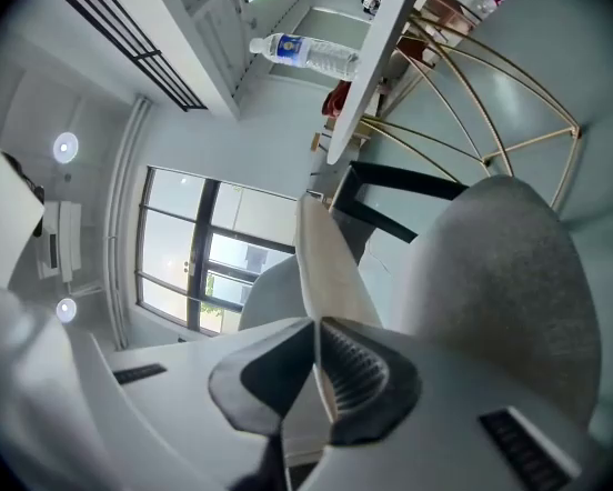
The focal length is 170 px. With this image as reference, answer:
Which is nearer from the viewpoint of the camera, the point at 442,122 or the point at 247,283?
the point at 442,122

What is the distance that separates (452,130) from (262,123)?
3054mm

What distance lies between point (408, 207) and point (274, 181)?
2.375 m

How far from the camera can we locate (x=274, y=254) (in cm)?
332.2

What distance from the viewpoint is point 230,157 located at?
274.1cm

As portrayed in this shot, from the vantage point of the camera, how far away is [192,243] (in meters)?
3.164

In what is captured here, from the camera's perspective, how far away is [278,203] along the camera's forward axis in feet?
10.436

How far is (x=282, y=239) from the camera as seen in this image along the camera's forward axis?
3.293 m

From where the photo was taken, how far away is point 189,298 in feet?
10.828

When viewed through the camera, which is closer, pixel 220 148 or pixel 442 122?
pixel 442 122

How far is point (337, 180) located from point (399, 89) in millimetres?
1945

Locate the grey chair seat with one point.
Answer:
[504,287]

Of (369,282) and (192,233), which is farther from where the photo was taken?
(192,233)

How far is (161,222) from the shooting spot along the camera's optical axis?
3.102 metres

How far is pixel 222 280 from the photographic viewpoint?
334.8cm

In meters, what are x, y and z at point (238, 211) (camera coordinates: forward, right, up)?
(3.171, -1.352, 0.656)

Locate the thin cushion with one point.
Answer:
[329, 276]

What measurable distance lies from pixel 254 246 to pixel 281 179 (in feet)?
4.532

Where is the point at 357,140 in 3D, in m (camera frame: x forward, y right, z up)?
(2.559, 0.873, 1.837)
